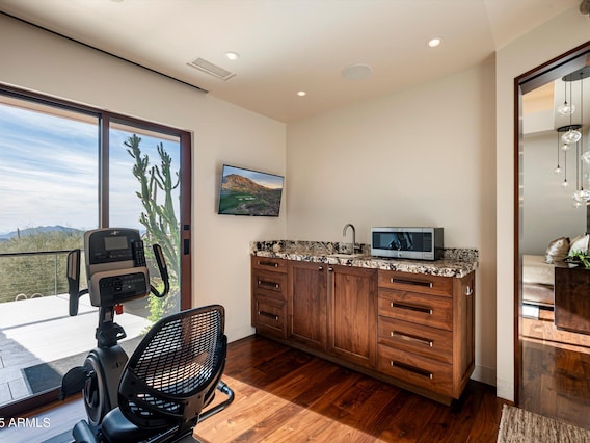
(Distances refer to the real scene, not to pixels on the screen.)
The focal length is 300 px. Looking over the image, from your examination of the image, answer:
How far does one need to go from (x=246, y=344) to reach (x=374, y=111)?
284 cm

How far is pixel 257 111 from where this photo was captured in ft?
11.9

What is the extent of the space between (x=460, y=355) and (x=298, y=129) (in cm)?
301

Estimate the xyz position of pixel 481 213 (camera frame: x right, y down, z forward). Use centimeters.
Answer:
(157, -7, 247)

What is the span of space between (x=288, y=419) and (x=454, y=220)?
206 cm

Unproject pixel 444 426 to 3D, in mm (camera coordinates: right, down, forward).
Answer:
(960, 1317, 1899)

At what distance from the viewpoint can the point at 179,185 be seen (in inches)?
119

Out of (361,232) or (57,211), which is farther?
(361,232)

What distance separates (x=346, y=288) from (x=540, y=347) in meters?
2.28

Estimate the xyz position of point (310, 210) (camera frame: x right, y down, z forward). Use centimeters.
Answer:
(19, -14, 376)

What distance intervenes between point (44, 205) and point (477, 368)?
3610 millimetres

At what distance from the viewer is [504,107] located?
2.17 m

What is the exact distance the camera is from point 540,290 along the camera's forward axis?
13.9ft

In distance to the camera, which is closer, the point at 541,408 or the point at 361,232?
the point at 541,408

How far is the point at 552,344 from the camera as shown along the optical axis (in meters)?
3.13

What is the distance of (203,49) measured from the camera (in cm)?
237

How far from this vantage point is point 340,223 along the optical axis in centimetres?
346

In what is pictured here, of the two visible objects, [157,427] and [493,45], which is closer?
[157,427]

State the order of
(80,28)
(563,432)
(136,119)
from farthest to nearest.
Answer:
(136,119), (80,28), (563,432)

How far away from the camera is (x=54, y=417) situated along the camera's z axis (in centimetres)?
210

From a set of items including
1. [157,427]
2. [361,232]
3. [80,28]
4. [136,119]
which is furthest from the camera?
[361,232]

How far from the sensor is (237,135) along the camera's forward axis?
11.4ft

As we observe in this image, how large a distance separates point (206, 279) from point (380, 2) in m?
2.74
